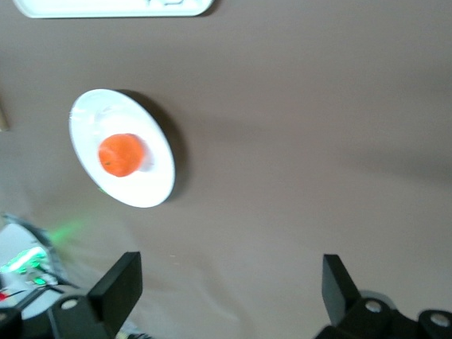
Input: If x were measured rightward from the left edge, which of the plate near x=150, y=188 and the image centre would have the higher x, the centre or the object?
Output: the centre
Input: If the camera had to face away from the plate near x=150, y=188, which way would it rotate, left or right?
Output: right
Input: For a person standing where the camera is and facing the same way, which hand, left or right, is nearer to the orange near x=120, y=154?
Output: left
